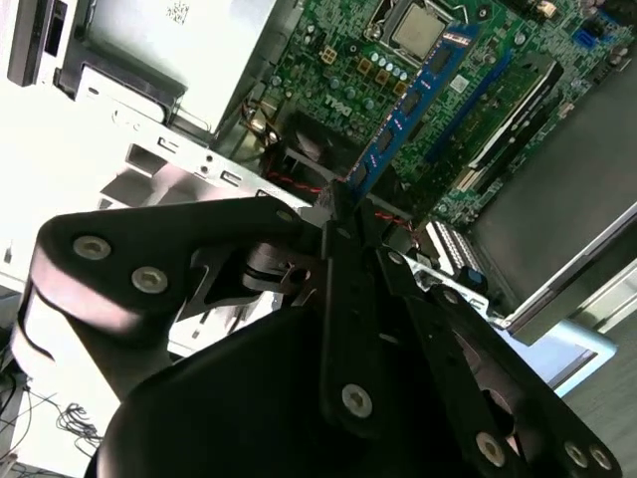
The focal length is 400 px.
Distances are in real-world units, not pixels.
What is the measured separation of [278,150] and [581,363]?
1.608ft

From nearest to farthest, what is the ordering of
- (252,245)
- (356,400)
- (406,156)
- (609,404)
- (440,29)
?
(356,400) < (252,245) < (440,29) < (406,156) < (609,404)

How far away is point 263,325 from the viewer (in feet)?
0.268

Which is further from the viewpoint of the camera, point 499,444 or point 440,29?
point 440,29

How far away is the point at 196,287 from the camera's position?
0.315ft

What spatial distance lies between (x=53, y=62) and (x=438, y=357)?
0.226m

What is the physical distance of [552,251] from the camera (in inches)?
11.75

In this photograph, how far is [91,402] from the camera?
0.073 meters

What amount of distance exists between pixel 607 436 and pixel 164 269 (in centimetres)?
266.0

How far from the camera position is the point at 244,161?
0.235m

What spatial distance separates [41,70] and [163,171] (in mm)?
200

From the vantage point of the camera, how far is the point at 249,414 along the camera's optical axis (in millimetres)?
63

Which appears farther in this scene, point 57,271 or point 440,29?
point 440,29

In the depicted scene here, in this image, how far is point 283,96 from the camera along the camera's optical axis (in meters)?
0.349

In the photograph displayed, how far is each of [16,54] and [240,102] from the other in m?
0.125

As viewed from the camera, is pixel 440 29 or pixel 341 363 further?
pixel 440 29

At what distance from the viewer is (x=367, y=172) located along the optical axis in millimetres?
154

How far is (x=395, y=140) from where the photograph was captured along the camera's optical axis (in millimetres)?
147

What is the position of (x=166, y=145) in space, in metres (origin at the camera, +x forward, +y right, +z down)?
(0.214, -0.082, -0.049)

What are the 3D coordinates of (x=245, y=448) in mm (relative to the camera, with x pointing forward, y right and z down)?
(58, -11, 32)

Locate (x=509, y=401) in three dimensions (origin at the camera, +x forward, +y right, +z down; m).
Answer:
(0.097, 0.047, 0.041)

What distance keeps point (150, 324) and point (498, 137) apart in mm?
292

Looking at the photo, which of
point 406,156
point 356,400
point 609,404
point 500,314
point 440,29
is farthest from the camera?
point 609,404
